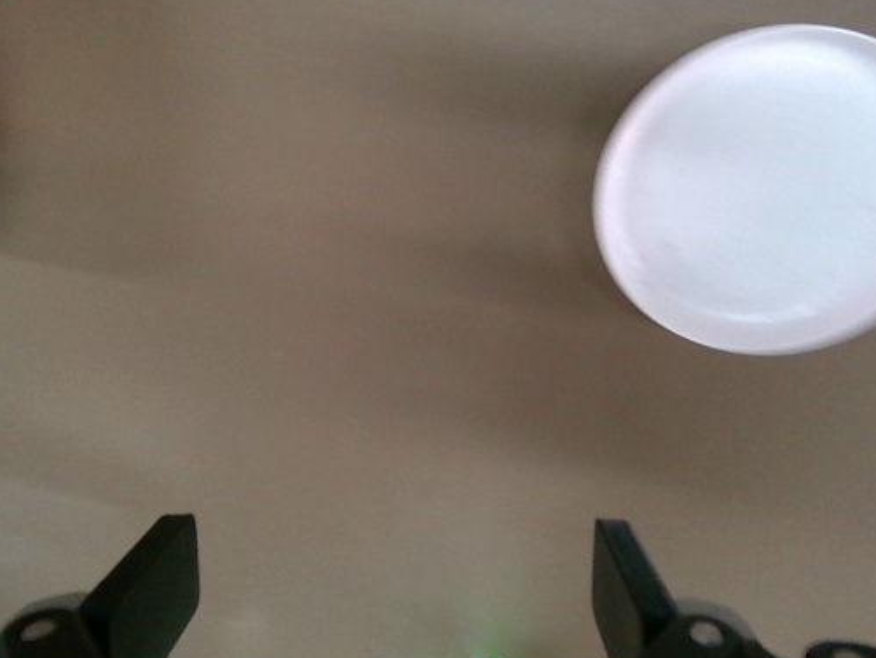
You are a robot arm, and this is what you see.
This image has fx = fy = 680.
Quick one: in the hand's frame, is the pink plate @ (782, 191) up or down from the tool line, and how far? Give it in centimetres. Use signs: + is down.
-8.9
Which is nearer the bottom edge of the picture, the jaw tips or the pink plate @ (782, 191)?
the jaw tips
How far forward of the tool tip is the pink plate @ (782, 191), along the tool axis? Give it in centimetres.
22.1
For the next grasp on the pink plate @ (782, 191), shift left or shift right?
right
